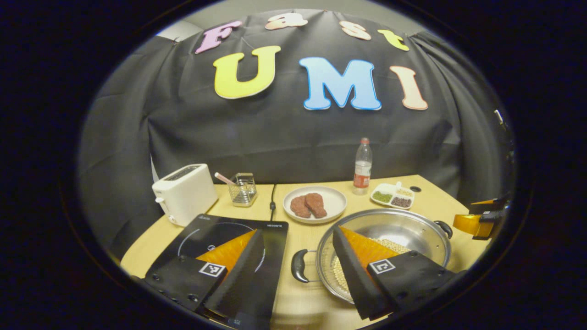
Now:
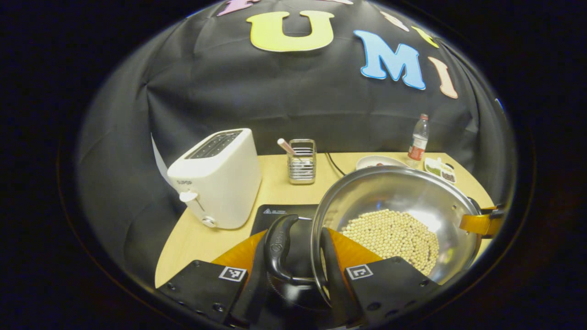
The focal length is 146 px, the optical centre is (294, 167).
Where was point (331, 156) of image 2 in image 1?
[276, 186]
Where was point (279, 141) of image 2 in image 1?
[216, 175]
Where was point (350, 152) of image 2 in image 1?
[295, 183]
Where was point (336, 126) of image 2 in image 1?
[282, 160]
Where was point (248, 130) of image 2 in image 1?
[205, 165]
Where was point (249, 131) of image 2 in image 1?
[205, 166]
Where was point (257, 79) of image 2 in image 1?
[220, 125]
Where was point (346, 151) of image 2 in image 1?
[292, 183]
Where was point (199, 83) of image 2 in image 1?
[184, 125]
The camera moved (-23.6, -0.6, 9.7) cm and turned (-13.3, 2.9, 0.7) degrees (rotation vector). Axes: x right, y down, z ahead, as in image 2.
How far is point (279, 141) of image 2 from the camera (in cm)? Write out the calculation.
In image 1: (216, 175)
Lens distortion: too large to triangulate
Estimated depth ≈ 31.1 cm
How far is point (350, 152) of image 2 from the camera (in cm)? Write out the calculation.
In image 1: (295, 183)
Lens distortion: small
Corrected for the turn = (295, 183) rotated by (13.3, -2.9, -0.7) degrees = (288, 149)
Shift in x = 288 − 350 = -62 px
Pixels from centre = 288 − 294 = -6 px
Depth = (focal length × move right − pixels from centre × move ahead) / shift = (146 × (-23.6) − (-6) × 9.7) / (-62) = (-3445.6 − (-58.2)) / (-62) = -3387.4 / (-62) = 54.6 cm
